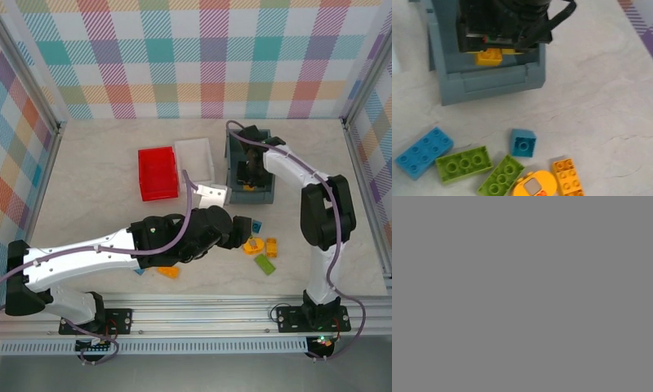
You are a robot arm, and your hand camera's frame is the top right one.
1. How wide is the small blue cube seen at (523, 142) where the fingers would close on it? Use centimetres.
It's about 3.6 centimetres across.
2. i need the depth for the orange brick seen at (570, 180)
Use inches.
Close to 14.8 inches.
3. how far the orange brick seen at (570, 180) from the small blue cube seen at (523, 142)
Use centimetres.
~8.6 centimetres
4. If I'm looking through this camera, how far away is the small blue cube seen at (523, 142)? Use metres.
I'd say 0.372 metres.
